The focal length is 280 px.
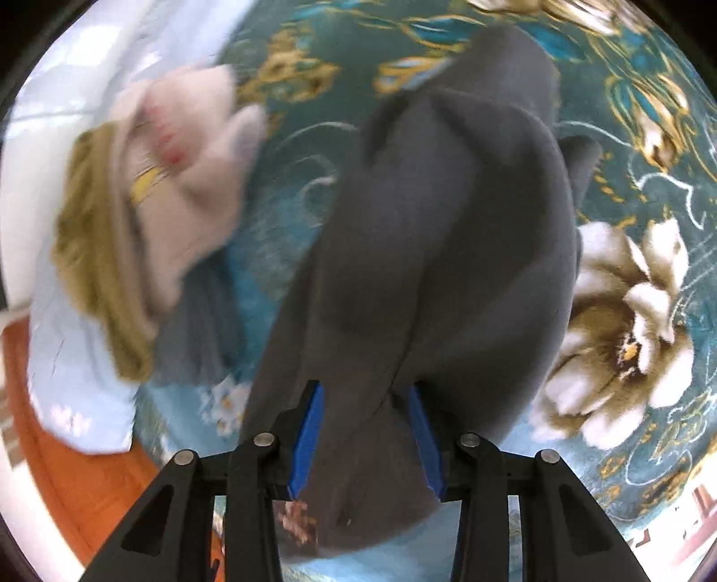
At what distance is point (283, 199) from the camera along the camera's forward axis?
0.651 feet

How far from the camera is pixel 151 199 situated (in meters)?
0.175

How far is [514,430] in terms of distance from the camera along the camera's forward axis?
6.27 inches

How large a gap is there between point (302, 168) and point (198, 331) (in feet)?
0.587

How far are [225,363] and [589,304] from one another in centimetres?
30.5

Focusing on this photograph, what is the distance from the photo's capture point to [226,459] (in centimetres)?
6.7

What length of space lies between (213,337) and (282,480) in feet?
0.707

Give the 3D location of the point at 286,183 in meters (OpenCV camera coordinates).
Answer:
(-0.059, -0.102, 0.194)

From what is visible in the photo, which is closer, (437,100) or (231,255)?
(437,100)

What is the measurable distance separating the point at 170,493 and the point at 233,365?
0.766 ft

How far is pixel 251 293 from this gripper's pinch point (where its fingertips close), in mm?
159

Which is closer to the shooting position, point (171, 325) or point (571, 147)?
point (571, 147)

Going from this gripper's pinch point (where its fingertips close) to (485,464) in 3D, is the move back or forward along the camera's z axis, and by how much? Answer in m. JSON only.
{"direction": "back", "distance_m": 0.067}

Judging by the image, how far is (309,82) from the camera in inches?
6.31

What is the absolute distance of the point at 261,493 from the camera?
5.5 centimetres

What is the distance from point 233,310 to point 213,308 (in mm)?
20

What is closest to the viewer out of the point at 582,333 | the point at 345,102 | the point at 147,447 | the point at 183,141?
the point at 582,333

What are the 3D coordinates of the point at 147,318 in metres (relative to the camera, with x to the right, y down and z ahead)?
(-0.222, 0.005, 0.223)

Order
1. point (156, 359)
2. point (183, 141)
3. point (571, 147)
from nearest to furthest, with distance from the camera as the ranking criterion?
1. point (571, 147)
2. point (183, 141)
3. point (156, 359)

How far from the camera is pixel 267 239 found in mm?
215

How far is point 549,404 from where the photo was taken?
143 mm

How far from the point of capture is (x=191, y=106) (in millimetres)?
169

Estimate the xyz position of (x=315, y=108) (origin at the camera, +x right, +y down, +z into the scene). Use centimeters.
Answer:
(-3.5, -15.7, 16.6)

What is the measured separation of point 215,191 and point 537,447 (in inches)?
12.50

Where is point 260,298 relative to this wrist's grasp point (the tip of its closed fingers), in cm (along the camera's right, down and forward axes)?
(-9.2, -5.0, 10.5)

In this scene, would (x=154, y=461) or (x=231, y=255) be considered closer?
(x=231, y=255)

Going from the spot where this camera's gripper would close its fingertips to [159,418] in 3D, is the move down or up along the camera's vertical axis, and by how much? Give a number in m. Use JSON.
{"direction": "down", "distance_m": 0.231}
